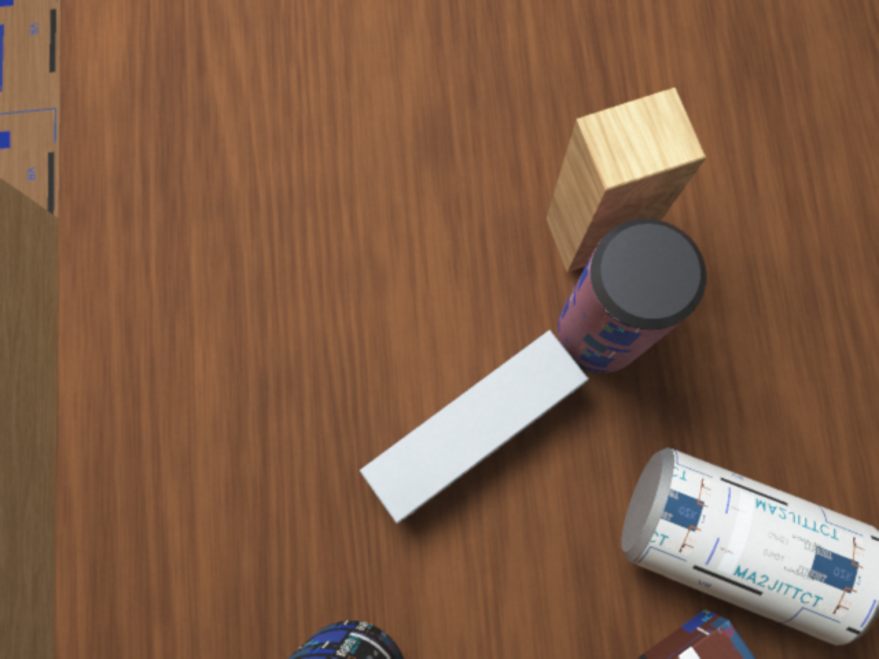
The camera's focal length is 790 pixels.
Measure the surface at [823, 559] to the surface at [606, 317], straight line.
~0.17 m

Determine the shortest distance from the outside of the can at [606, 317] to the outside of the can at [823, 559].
~0.05 m

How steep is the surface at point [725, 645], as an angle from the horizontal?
~0°

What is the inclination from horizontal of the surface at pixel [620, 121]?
~0°

